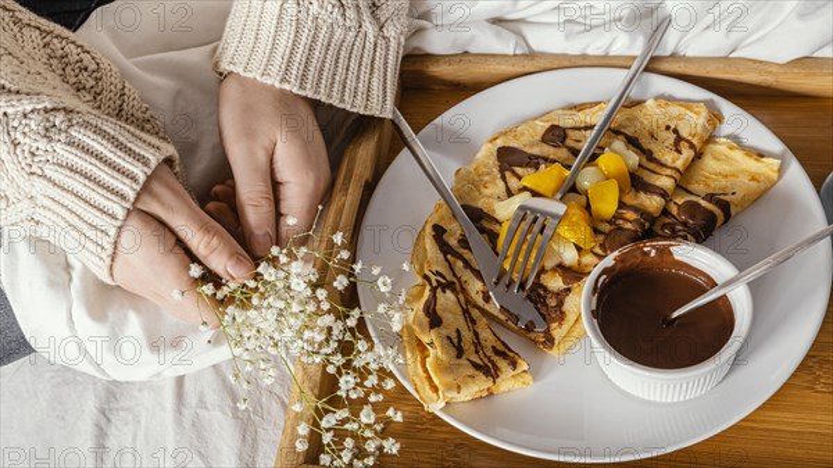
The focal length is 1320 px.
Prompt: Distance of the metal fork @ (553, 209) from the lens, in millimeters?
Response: About 790 mm from the camera.

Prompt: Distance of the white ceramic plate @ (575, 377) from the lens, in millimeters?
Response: About 768 mm from the camera.

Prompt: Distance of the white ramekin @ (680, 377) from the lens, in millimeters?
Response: About 718 mm from the camera.

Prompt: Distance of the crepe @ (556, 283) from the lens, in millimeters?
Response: About 791 mm from the camera.

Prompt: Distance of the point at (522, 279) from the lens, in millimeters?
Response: About 785 mm from the camera.

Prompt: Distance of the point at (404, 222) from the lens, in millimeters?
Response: About 836 mm from the camera.

